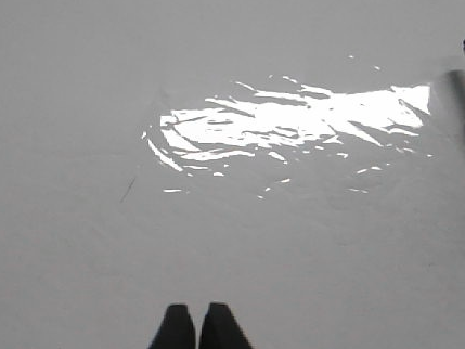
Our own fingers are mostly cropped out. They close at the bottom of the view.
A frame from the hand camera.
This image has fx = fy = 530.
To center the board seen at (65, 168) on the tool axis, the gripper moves 7 centimeters to the left and 2 centimeters down.
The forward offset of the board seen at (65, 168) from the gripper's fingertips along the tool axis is 18 centimeters.
